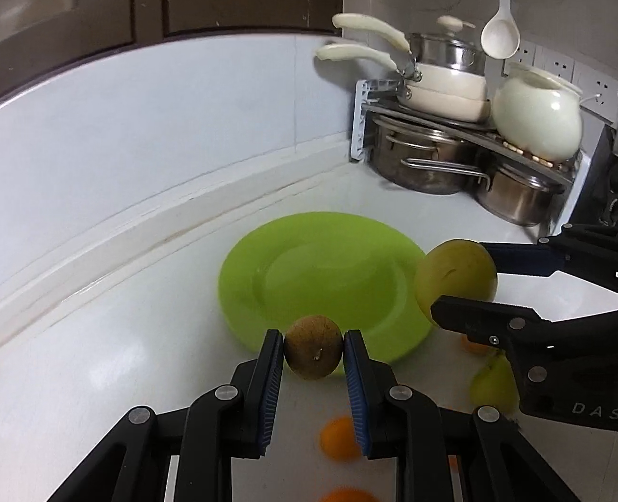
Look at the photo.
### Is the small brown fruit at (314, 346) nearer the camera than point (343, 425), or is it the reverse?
The small brown fruit at (314, 346).

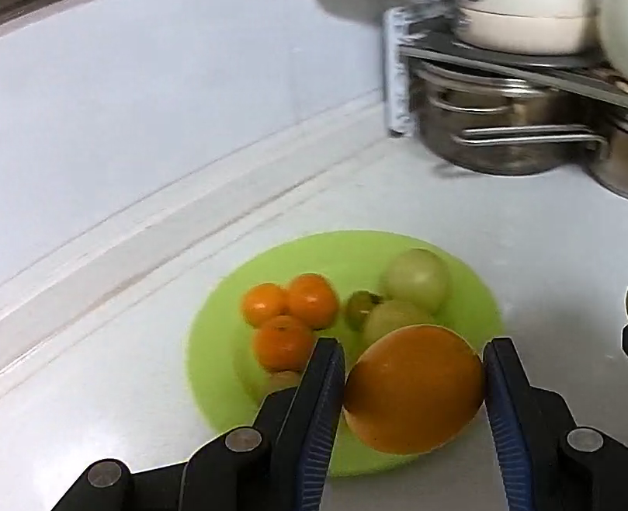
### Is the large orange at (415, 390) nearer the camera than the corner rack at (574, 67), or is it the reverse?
The large orange.

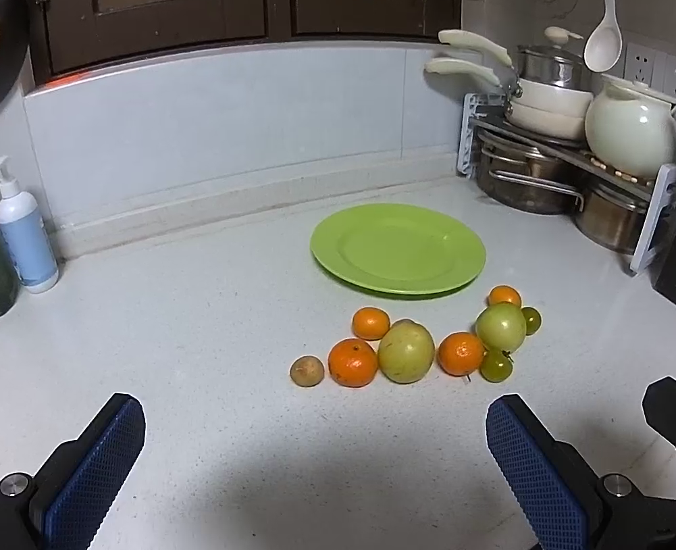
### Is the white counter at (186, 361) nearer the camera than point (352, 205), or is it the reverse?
The white counter at (186, 361).

